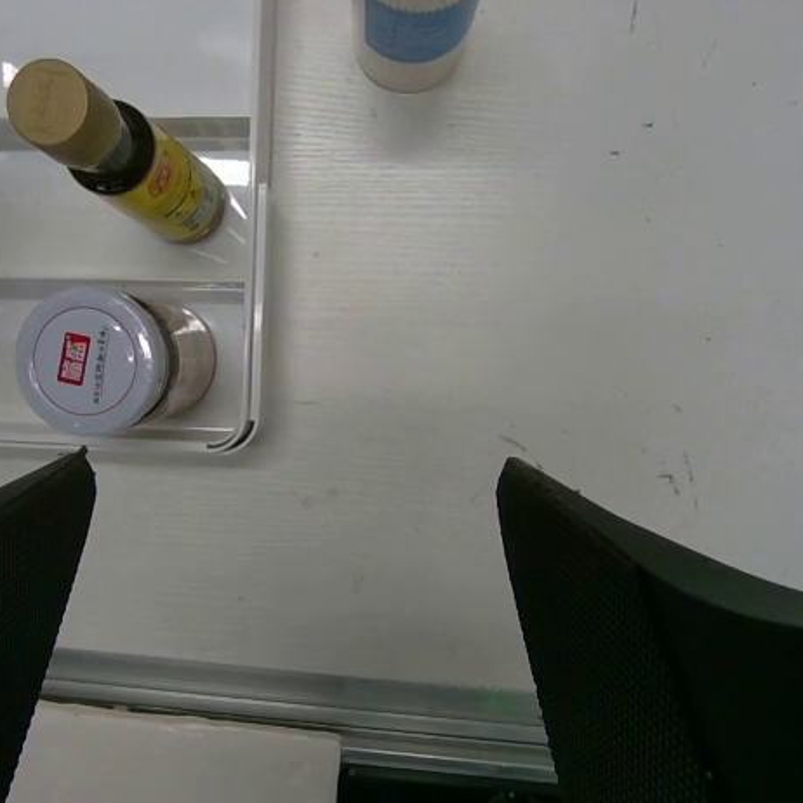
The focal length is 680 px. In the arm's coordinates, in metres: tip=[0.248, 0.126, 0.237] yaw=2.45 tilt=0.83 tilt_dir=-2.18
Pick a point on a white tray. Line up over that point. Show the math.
White tray: at (2, 233)
Where the gripper would land: (347, 400)
Offset right in the picture ≈ -0.191 m
Offset up in the picture ≈ 0.090 m
Picture right, in the arm's axes = (cos(yaw), sin(yaw)) = (cos(2.45), sin(2.45)) = (-0.770, 0.638)
Picture up, in the arm's axes = (-sin(yaw), cos(yaw)) = (-0.638, -0.770)
Move = offset right × picture right + offset up × picture up = -0.191 × (-0.770, 0.638) + 0.090 × (-0.638, -0.770) = (0.090, -0.191) m
Goal = tip + move = (0.248, 0.126) + (0.090, -0.191) = (0.338, -0.065) m
Distance to move = √(0.090² + (-0.191)²) = 0.211 m
Lined up before the move (within 0.02 m)? 0.211 ≥ 0.02, so no
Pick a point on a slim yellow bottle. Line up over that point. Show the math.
Slim yellow bottle: at (122, 159)
Where the gripper would land: (347, 400)
Offset right in the picture ≈ -0.076 m
Offset up in the picture ≈ 0.095 m
Picture right, in the arm's axes = (cos(yaw), sin(yaw)) = (cos(2.45), sin(2.45)) = (-0.770, 0.638)
Picture up, in the arm's axes = (-sin(yaw), cos(yaw)) = (-0.638, -0.770)
Move = offset right × picture right + offset up × picture up = -0.076 × (-0.770, 0.638) + 0.095 × (-0.638, -0.770) = (-0.002, -0.122) m
Goal = tip + move = (0.248, 0.126) + (-0.002, -0.122) = (0.246, 0.004) m
Distance to move = √((-0.002)² + (-0.122)²) = 0.122 m
Lined up before the move (within 0.02 m)? 0.122 ≥ 0.02, so no
